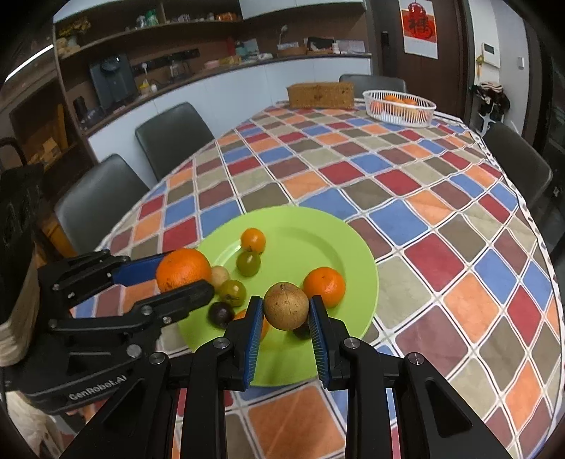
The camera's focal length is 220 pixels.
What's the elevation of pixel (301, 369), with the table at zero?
Its height is 2cm.

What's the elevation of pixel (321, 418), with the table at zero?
Its height is 0cm.

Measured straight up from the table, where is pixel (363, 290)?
It's 2cm up.

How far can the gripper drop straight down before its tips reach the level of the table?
The tips are 8cm up.

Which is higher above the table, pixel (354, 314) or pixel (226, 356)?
Pixel (226, 356) is higher.

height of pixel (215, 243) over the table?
Its height is 2cm.

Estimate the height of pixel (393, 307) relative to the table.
It's 0cm up.

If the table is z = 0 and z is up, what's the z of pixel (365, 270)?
Its height is 2cm.

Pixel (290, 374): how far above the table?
Its height is 2cm.

